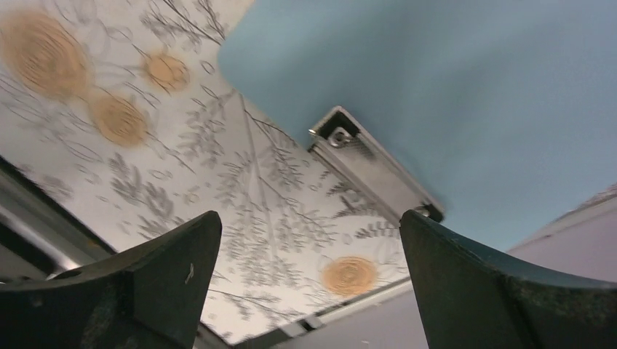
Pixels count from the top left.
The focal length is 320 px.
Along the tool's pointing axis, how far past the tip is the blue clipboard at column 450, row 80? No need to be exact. 0.06 meters in the pointing direction.
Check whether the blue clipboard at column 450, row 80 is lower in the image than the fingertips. No.
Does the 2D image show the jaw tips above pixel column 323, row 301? Yes.
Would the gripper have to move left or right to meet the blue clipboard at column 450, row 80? Hmm, right.
